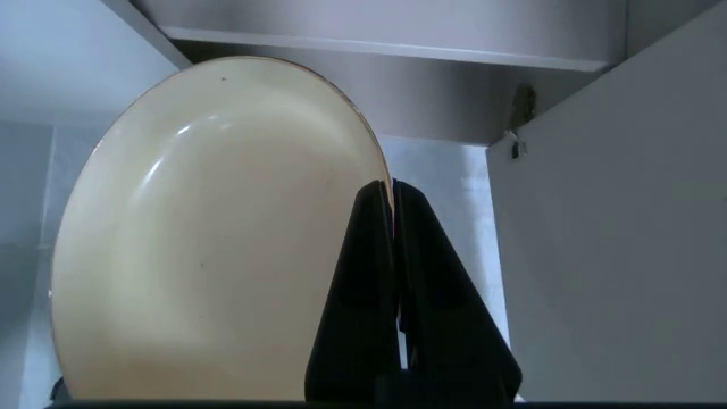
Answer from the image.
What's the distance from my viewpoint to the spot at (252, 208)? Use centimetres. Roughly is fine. Around 16 centimetres
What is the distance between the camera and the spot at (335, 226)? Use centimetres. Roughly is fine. Around 15 centimetres
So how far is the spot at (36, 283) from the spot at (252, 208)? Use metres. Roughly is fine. Around 0.78 metres
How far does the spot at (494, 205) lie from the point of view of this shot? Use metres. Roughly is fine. Around 0.60 metres
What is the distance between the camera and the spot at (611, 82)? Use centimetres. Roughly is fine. Around 30 centimetres
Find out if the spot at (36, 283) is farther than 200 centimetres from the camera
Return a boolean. False
